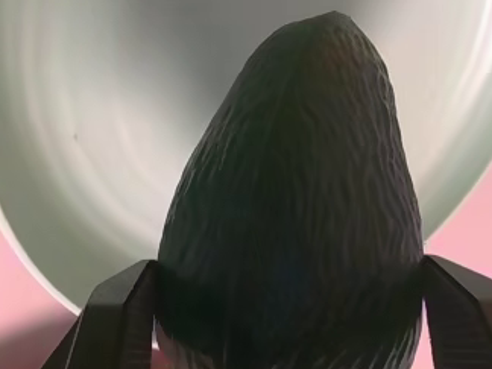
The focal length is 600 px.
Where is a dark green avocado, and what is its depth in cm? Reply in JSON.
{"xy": [290, 251], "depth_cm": 10.2}
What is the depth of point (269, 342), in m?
0.104
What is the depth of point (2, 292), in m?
0.171
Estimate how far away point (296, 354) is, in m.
0.104
